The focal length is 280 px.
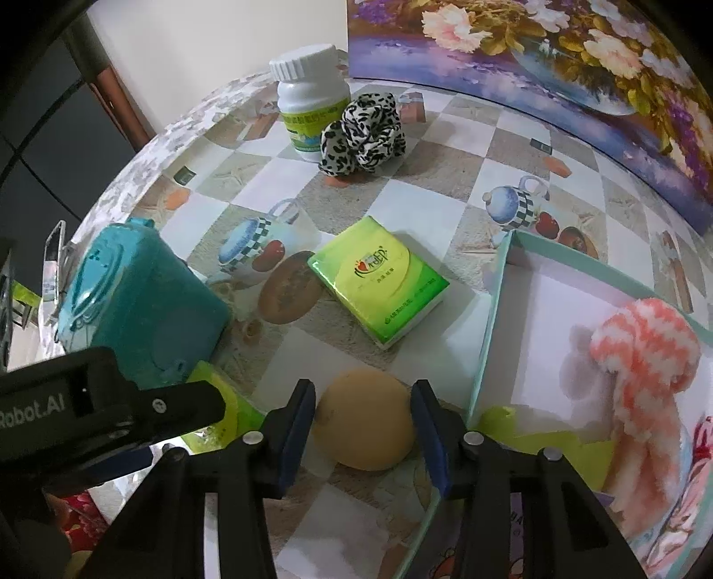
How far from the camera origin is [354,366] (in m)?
0.14

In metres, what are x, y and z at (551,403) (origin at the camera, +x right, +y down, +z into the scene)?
(0.102, 0.048, 0.116)

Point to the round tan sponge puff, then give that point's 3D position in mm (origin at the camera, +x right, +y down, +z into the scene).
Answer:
(364,421), at (2, 47, 113)

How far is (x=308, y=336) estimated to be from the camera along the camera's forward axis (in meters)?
0.15

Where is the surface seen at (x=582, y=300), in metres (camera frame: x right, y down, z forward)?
(0.141, -0.008, 0.133)

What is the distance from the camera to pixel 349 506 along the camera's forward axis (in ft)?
0.38

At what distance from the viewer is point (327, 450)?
11.4cm

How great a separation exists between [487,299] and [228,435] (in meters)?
0.16

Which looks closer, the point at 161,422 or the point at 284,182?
the point at 161,422

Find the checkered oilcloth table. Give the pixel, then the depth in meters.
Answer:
(473, 152), 0.197 meters

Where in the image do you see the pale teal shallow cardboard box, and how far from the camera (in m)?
(495,307), 0.115 m

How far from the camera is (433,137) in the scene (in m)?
0.21

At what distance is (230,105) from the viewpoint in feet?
1.07

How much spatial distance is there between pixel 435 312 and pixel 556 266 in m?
0.08

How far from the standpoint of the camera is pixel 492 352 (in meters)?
0.13

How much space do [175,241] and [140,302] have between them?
146 millimetres

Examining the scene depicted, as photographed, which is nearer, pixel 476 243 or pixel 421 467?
pixel 421 467

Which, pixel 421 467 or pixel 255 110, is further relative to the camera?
pixel 255 110

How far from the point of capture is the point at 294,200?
0.20 metres

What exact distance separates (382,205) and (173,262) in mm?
139
